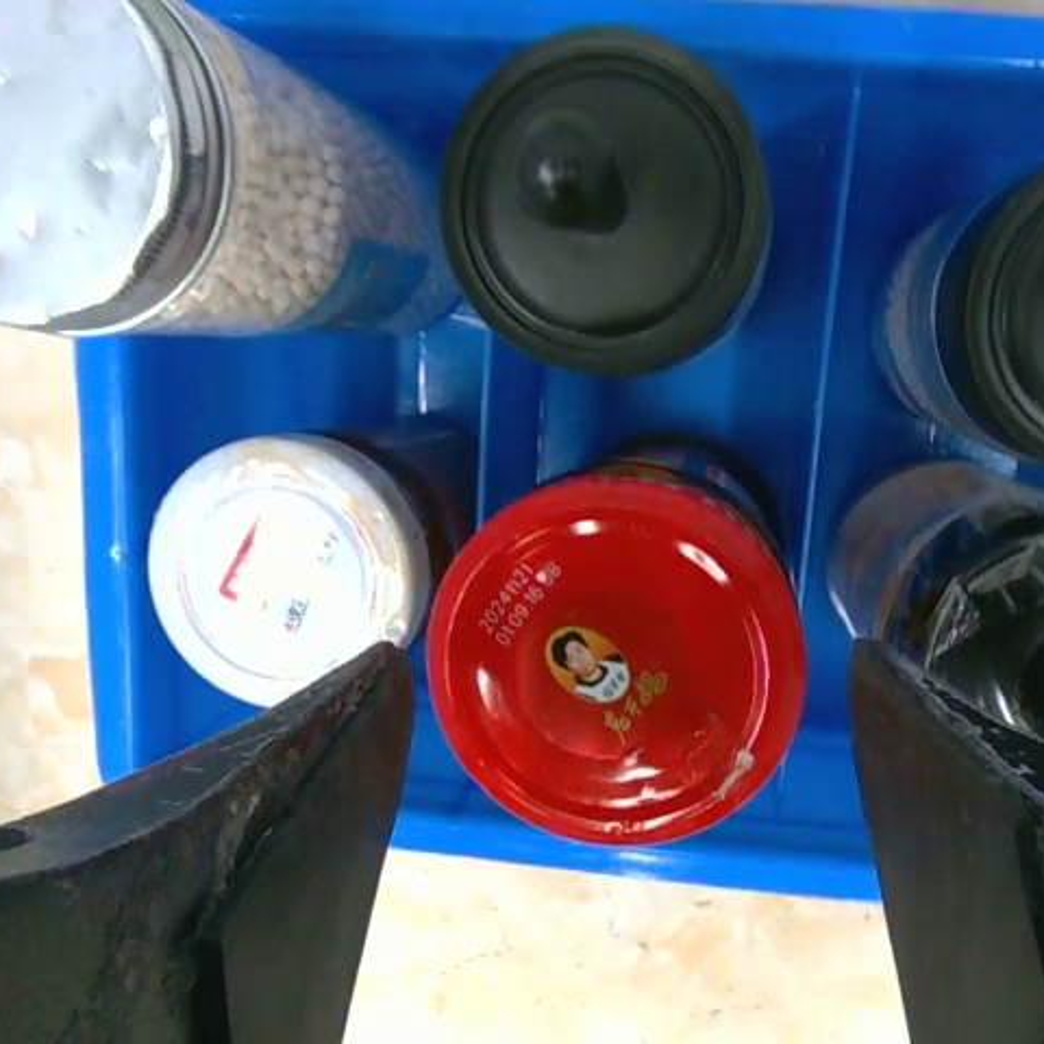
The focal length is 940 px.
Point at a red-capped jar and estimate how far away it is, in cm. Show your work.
Position in the image: (618, 651)
Endpoints: (561, 478), (671, 838)
Size in pixels = √((671 - 561)² + (838 - 478)²) = 376 px
Physical size ≈ 6.5 cm
Depth = focal length × physical size / size in pixels = 940 × 6.5 / 376 = 16.2 cm
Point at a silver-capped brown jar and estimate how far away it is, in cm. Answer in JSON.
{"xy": [107, 175], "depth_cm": 13.7}
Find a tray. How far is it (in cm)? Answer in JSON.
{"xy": [914, 107], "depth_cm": 21.8}
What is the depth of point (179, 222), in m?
0.143
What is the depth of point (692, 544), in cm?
15.3
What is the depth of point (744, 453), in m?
0.288
